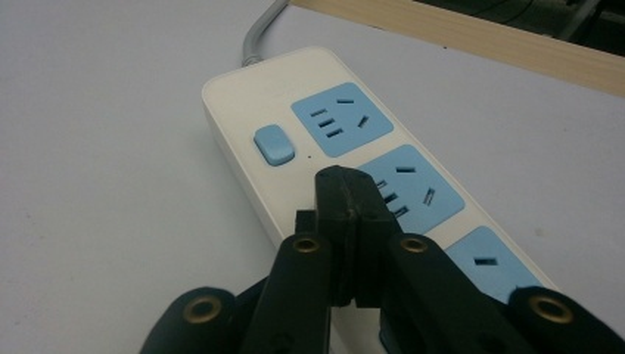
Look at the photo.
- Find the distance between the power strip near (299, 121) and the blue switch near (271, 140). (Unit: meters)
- 0.017 meters
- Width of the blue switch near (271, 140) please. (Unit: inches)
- 0.5 inches
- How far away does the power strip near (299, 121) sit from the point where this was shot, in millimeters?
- 135 millimeters
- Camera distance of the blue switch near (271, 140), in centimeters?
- 12.6 centimeters
